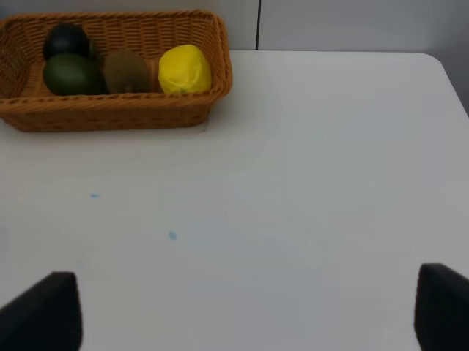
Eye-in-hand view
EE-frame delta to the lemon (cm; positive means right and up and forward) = (-5.4, 0.4, 37.5)
